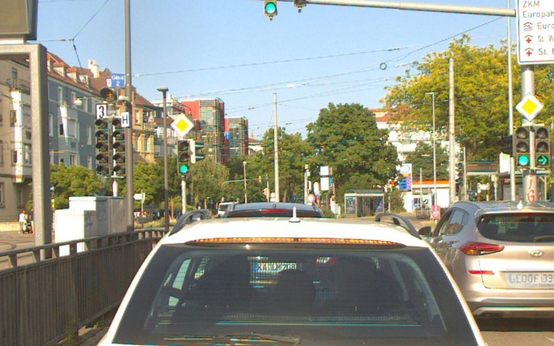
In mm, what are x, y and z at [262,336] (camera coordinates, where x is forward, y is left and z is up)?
(3226, 51, -545)

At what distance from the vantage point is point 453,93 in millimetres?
66702

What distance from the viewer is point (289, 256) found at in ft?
11.9

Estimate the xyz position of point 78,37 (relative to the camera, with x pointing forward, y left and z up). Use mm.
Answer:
(23552, 4976, 3243)

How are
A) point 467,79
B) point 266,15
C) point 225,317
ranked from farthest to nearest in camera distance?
1. point 467,79
2. point 266,15
3. point 225,317

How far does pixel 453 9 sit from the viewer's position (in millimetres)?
19296

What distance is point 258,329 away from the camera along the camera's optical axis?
3.32 metres

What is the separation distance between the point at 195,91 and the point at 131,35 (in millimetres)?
8862

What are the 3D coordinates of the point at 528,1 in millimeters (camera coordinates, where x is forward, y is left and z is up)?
(19056, -5146, 3354)

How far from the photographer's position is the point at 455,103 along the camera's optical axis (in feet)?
225

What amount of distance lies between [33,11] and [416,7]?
1191 cm

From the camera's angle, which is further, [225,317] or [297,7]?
[297,7]

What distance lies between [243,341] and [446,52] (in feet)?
234

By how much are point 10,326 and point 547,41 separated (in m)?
14.7

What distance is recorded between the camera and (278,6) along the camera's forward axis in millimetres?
19079

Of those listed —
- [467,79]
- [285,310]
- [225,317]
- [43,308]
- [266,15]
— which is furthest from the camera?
[467,79]

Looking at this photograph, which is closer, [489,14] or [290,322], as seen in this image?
[290,322]

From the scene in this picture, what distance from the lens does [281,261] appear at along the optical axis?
3.47 metres

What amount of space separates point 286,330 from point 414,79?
67096 mm

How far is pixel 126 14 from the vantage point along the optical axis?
13920 mm

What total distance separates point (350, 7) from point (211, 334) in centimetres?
1634

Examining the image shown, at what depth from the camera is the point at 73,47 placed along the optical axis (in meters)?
25.1

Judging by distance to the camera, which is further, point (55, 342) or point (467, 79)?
point (467, 79)
